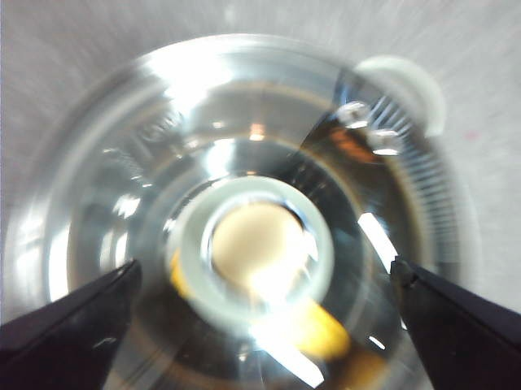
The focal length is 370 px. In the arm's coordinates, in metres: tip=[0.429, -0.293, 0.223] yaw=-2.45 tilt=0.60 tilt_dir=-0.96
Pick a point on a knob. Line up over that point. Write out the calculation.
Knob: at (253, 250)
Where the gripper would land: (264, 272)
Offset right in the image ≈ -0.005 m
Offset up in the image ≈ 0.008 m
Image right, in the arm's axes = (cos(yaw), sin(yaw)) = (cos(-2.45), sin(-2.45)) = (-0.770, -0.638)
Image up, in the arm's axes = (-sin(yaw), cos(yaw)) = (0.638, -0.770)
Move = offset right * image right + offset up * image up = -0.005 * (-0.770, -0.638) + 0.008 * (0.638, -0.770) = (0.009, -0.003) m
Goal = tip + move = (0.429, -0.293) + (0.009, -0.003) = (0.438, -0.296) m
Distance to move = sqrt(0.009^2 + (-0.003)^2) = 0.009 m
Lined up to begin with (within 0.02 m)? 0.009 < 0.02, so yes
